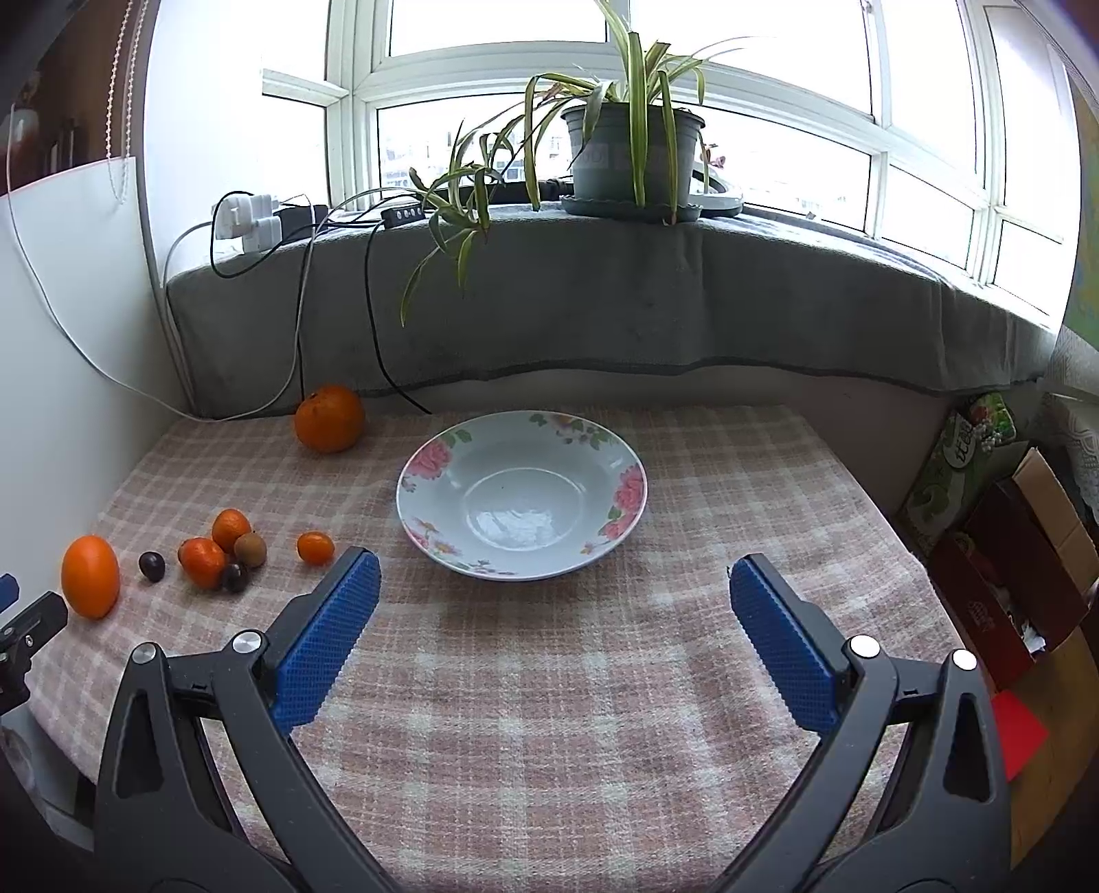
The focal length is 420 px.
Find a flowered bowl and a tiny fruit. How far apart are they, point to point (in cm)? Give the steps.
Flowered bowl: at (524, 494), depth ≈ 32.9 cm
Tiny fruit: at (314, 547), depth ≈ 26.3 cm
Gap in the image plane ≈ 15.3 cm
Depth gap = 32.9 - 26.3 = 6.6 cm
Total distance = sqrt(gap in the image plane^2 + depth gap^2) = sqrt(15.3^2 + 6.6^2) = 16.7 cm
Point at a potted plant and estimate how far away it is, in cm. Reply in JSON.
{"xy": [635, 147], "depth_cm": 29.2}
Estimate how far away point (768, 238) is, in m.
0.359
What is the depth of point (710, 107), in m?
0.845
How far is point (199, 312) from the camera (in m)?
0.378
